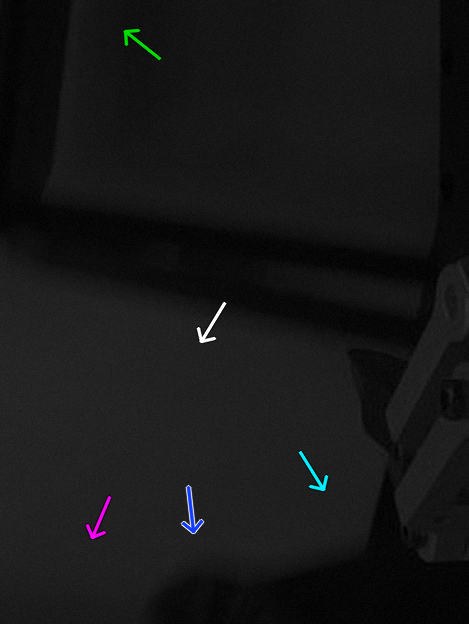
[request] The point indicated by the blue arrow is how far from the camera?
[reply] approx. 1.31 m
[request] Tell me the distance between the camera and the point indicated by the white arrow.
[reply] approx. 1.18 m
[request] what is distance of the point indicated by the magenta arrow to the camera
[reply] approx. 1.31 m
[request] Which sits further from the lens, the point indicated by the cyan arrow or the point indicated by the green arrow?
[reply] the point indicated by the cyan arrow
